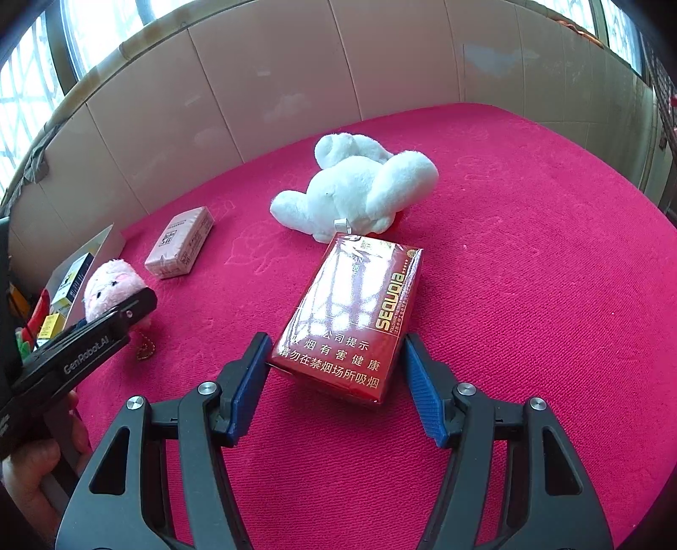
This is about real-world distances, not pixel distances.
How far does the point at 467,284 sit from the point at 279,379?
116 mm

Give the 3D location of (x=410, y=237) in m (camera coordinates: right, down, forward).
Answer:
(0.050, -0.027, 0.170)

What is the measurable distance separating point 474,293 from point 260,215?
0.638 ft

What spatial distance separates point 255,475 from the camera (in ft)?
0.312

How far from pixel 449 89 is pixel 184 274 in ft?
1.557

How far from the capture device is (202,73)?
0.240m

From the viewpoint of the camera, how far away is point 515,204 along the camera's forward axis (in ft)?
0.541

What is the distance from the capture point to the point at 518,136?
0.774 ft

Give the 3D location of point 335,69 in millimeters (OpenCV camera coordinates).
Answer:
(0, -295, 285)

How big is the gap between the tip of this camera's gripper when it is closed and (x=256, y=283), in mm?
82

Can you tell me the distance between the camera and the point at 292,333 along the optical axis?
0.108 meters

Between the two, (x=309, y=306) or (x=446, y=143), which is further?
(x=446, y=143)

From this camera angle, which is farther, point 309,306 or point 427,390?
point 309,306

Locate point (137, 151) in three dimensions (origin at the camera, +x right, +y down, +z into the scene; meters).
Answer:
(-0.304, -0.193, 0.280)

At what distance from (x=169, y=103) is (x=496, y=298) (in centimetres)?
43.3

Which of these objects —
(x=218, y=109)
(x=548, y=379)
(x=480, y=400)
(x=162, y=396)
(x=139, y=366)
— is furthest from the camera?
(x=218, y=109)

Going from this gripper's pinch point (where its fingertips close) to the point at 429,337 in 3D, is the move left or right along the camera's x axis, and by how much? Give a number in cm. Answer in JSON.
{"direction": "right", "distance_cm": 4.6}

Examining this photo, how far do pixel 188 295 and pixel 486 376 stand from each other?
0.213 metres

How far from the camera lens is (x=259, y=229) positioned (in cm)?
22.1

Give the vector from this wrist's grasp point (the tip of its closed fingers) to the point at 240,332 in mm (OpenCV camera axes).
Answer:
(-60, -2, 25)

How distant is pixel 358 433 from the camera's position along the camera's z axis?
0.333 feet

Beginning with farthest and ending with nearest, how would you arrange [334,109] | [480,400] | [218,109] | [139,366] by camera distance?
[334,109], [218,109], [139,366], [480,400]

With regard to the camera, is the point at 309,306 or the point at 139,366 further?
the point at 139,366

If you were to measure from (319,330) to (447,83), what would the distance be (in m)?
0.453

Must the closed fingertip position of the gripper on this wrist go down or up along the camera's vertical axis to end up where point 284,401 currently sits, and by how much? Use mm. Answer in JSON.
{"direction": "down", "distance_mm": 26}

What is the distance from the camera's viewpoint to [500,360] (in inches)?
4.07

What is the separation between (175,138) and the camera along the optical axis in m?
0.293
